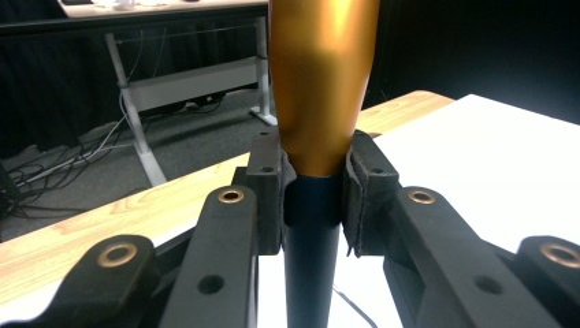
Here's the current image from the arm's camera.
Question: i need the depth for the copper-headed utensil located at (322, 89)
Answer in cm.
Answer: Along the camera's viewing axis, the copper-headed utensil located at (322, 89) is 7.7 centimetres out.

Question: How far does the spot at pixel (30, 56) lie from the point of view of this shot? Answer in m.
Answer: The range from the camera to the spot at pixel (30, 56) is 1.419 metres.

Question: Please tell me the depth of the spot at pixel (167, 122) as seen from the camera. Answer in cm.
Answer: In camera coordinates, the spot at pixel (167, 122) has a depth of 195.5 centimetres.

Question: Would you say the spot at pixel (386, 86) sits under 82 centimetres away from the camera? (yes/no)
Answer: No.

